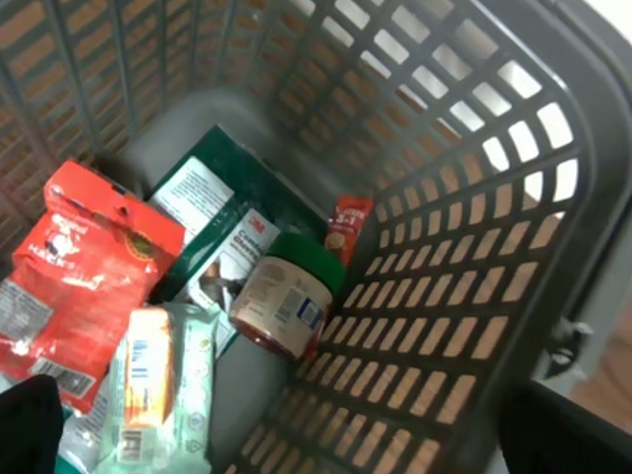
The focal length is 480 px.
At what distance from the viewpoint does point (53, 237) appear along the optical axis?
315 millimetres

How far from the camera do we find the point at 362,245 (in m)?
0.452

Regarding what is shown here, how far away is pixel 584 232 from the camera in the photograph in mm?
248

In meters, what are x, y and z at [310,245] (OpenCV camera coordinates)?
(-0.006, 0.007, 0.375)

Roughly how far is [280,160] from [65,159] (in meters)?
0.197

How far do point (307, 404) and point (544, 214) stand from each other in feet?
0.659

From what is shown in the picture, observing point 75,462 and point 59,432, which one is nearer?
point 59,432

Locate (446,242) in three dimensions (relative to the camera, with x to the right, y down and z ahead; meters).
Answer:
(0.094, 0.004, 0.358)

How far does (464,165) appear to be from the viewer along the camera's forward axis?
356 mm

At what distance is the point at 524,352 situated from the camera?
223mm

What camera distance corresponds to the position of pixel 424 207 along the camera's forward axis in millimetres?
402

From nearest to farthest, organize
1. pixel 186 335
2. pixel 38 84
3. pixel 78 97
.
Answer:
pixel 38 84
pixel 78 97
pixel 186 335

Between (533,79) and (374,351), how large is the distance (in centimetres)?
19.4

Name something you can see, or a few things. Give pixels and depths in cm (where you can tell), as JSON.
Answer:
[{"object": "green-lidded jar", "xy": [285, 295], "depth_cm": 35.6}, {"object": "grey mesh basket", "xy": [508, 190]}, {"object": "dark green packet", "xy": [207, 203], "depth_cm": 40.6}, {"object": "crinkled red snack packet", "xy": [82, 300], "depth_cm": 32.7}]

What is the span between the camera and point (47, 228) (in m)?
0.314

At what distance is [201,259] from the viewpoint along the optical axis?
15.43 inches

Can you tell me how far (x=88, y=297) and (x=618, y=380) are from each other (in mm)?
577
